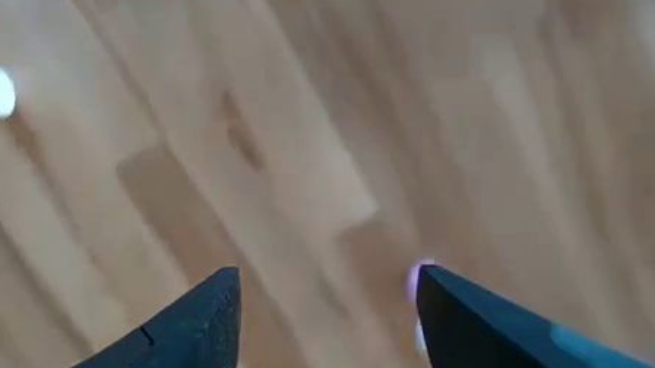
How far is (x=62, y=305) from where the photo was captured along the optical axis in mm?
307

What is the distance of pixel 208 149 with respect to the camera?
11.06 inches

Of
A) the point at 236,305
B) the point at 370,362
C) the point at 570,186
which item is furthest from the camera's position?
the point at 370,362

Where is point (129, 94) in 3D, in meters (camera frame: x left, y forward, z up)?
(0.117, 0.273, 0.053)

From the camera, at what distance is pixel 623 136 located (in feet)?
0.916

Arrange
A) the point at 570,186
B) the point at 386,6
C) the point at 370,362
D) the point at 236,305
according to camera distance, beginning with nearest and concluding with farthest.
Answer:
the point at 236,305 < the point at 386,6 < the point at 570,186 < the point at 370,362

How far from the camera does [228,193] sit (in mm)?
287

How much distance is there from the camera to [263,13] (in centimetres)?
26.3

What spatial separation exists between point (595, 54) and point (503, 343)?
0.812 feet

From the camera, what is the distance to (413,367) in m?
0.316

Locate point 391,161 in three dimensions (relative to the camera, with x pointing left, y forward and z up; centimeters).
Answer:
(-3.7, 28.3, 1.3)

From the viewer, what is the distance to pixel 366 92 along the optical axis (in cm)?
27.3

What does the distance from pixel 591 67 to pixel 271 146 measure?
18.2cm

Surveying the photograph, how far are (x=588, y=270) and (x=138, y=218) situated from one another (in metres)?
0.281

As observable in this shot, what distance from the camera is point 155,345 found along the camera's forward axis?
6.5 centimetres

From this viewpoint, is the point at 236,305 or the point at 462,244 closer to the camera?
the point at 236,305

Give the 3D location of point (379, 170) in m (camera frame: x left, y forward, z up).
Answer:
(-0.030, 0.284, 0.008)

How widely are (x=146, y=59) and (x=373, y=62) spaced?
12.9cm

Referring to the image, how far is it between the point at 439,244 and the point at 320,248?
0.073 metres

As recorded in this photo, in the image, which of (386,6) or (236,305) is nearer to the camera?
(236,305)

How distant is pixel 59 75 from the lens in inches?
10.63

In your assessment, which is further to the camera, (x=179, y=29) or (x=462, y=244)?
(x=462, y=244)

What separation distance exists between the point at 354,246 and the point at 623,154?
16.2cm
